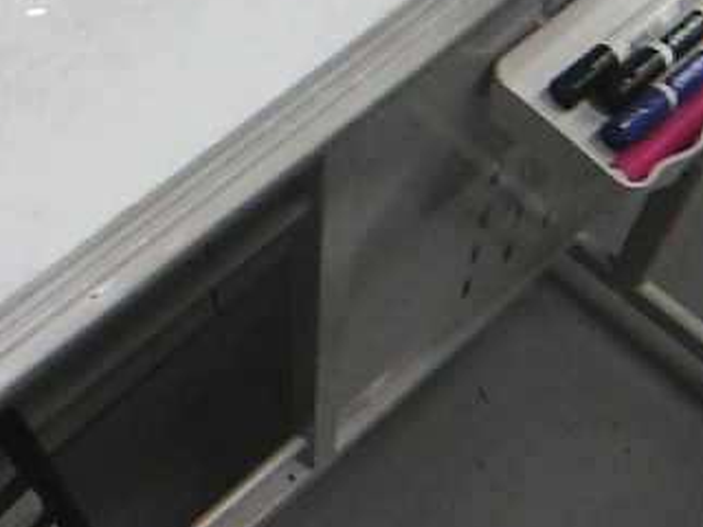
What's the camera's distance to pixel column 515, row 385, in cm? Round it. ~120 centimetres.
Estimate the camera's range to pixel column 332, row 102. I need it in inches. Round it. ~12 inches.
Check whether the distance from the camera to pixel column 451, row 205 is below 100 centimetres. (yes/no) Yes.
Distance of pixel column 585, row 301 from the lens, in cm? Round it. ~125 centimetres.
